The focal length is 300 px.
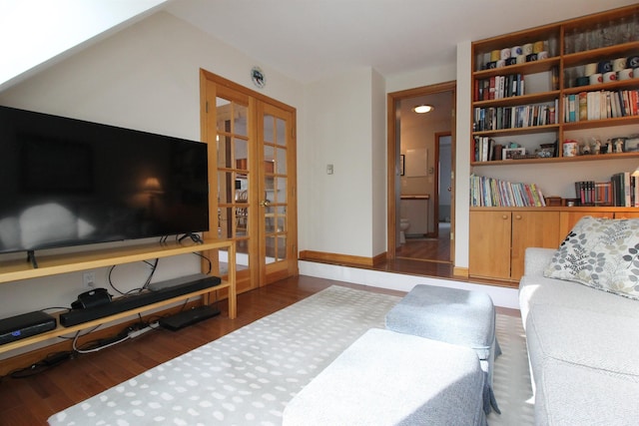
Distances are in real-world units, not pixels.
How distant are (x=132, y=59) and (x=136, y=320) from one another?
1977 millimetres

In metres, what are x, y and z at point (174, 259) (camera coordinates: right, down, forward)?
(-1.23, 0.40, 2.56)

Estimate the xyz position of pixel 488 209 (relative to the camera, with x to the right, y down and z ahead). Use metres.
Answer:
(1.69, -0.04, 3.02)

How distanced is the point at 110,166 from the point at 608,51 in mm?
4041

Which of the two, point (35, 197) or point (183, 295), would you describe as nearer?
point (35, 197)

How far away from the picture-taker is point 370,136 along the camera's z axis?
369cm

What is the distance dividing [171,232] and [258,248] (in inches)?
50.3

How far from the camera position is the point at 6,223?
154 cm

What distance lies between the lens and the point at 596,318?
4.20 feet

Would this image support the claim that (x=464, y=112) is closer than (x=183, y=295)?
No

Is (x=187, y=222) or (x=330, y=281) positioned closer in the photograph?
(x=187, y=222)

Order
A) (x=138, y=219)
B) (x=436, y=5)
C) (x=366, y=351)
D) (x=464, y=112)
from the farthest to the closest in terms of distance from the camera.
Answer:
(x=464, y=112), (x=436, y=5), (x=138, y=219), (x=366, y=351)

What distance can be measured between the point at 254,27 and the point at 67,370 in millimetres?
2937

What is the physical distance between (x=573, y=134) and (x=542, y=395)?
10.1ft

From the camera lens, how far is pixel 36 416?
1382 mm

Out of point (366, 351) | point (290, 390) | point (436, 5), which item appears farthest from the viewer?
point (436, 5)

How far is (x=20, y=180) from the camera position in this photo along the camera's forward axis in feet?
5.19

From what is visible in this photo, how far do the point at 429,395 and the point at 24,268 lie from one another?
74.4 inches

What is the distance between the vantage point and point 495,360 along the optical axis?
186cm

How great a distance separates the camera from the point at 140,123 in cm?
232

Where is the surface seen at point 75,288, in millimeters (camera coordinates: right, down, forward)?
(-1607, 500, 1990)

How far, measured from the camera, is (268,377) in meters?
1.67

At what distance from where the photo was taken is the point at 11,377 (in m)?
1.69
